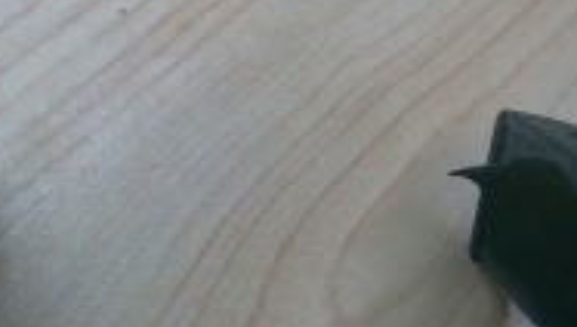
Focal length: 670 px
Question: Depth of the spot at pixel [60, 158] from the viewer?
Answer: Approx. 10.2 centimetres

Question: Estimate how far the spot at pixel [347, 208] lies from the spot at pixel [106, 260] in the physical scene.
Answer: Approx. 3.8 centimetres

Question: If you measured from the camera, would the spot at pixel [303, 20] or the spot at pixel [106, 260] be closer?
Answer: The spot at pixel [106, 260]

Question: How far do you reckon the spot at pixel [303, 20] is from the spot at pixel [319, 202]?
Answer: Approx. 3.4 centimetres

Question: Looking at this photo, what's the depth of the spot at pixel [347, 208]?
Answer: Approx. 10.7 centimetres

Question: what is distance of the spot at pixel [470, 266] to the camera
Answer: Approx. 10.7 centimetres

